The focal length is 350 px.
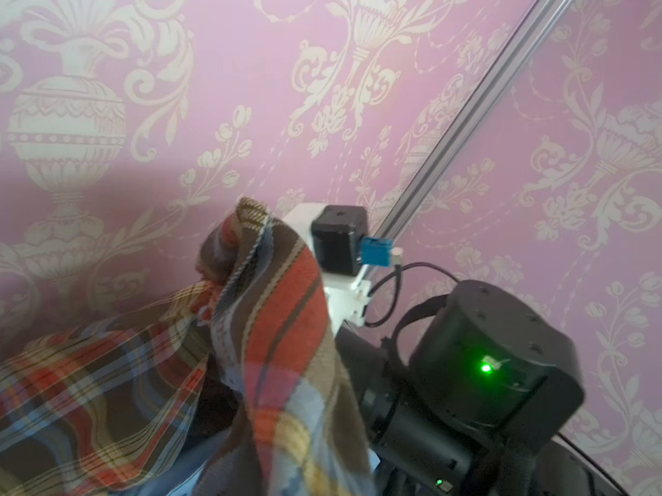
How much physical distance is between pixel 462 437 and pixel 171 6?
320 mm

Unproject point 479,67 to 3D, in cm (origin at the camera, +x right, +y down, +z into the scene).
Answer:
(23.1, -26.9, 58.3)

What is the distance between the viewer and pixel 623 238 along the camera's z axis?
574mm

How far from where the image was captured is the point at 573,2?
550mm

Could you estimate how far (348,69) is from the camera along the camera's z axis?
39.7 centimetres

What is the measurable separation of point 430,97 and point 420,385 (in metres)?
0.455

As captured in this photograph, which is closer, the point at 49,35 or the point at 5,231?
the point at 49,35

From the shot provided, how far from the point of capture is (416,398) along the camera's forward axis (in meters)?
0.218

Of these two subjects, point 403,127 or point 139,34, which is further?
point 403,127

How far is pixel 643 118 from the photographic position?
1.758 ft

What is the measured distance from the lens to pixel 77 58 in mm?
217

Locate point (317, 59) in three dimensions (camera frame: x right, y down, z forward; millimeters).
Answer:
(-15, -183, 358)

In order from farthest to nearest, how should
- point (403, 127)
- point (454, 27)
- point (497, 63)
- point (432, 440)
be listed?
1. point (497, 63)
2. point (403, 127)
3. point (454, 27)
4. point (432, 440)

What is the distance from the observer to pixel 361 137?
508 mm

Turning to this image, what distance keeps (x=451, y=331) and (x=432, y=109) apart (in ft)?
1.522

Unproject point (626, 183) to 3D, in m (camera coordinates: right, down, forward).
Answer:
(0.408, -0.088, 0.560)

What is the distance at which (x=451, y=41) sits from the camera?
0.488 meters

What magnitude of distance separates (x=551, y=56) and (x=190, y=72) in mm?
560

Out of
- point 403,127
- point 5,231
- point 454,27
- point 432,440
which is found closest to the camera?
point 432,440

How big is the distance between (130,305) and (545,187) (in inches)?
25.25

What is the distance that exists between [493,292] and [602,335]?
505 millimetres

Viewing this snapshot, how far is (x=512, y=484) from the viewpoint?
19.6 cm

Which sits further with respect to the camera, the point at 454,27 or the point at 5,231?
the point at 454,27
